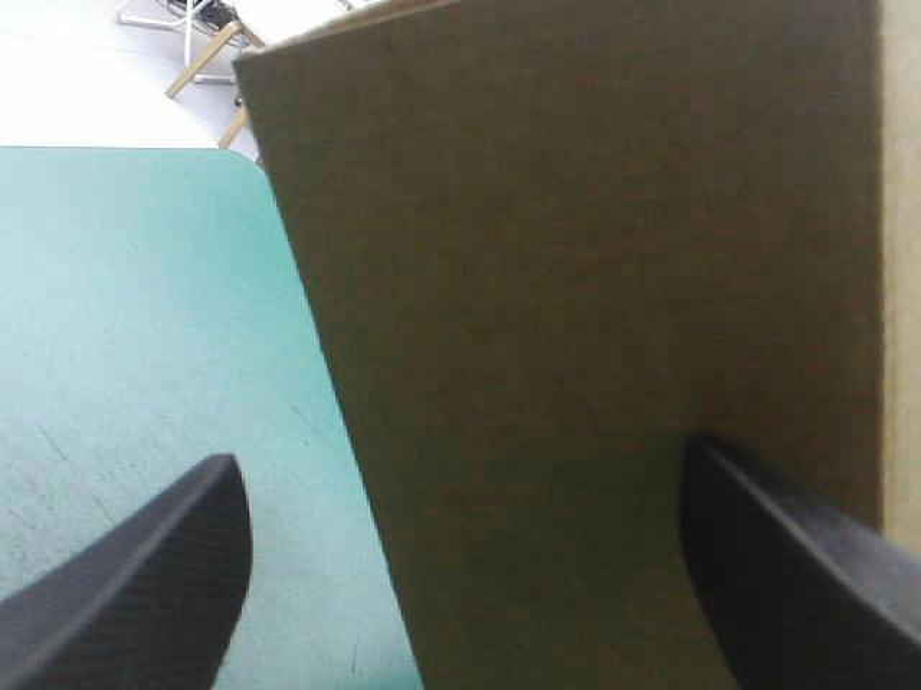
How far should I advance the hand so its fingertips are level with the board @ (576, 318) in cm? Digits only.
0.8

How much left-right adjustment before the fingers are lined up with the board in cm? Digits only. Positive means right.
1.9

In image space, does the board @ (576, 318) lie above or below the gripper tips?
above

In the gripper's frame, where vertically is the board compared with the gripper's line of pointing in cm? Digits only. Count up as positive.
2.9

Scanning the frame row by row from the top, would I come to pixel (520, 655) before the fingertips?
no

